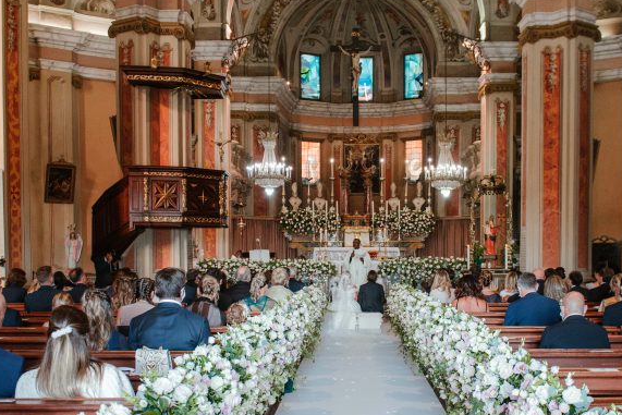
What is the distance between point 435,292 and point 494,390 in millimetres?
6802

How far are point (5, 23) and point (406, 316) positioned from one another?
6.70m

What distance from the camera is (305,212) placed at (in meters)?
28.8

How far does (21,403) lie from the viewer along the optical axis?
130 inches

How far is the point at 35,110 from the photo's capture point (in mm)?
18171

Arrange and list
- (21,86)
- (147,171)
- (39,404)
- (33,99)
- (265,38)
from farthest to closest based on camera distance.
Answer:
(265,38)
(33,99)
(147,171)
(21,86)
(39,404)

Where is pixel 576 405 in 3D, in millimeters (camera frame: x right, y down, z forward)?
(1014, 756, 2960)

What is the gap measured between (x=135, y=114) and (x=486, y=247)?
914 cm

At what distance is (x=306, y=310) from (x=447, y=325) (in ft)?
9.29

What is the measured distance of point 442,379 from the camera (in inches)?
264

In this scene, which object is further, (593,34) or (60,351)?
(593,34)

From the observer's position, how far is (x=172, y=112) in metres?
14.7

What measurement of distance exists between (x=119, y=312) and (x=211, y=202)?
285 inches

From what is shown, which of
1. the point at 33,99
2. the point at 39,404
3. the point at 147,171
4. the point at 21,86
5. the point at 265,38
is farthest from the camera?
the point at 265,38

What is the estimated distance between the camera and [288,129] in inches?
1224

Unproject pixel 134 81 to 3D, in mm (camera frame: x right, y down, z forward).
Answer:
(-2995, -2146, 13506)

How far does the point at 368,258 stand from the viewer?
795 inches

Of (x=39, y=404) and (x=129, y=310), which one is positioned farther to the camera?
(x=129, y=310)

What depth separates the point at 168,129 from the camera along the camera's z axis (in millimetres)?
14672

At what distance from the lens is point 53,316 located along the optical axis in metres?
3.65

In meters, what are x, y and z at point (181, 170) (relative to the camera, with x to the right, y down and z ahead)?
(-2.16, -0.62, 13.23)

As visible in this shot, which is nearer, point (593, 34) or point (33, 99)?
point (593, 34)

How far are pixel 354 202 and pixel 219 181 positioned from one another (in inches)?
697
